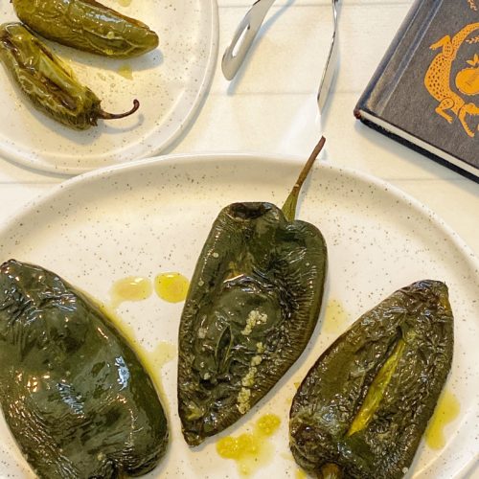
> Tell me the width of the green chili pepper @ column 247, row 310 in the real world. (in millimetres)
approximately 62mm
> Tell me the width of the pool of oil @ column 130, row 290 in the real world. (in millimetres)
approximately 12mm
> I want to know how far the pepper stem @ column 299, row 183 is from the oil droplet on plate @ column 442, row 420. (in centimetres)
approximately 13.6cm
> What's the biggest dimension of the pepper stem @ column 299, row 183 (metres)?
approximately 0.045m
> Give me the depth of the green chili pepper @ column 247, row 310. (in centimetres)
approximately 49.0cm
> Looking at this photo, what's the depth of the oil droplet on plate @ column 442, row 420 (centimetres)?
approximately 49.7cm
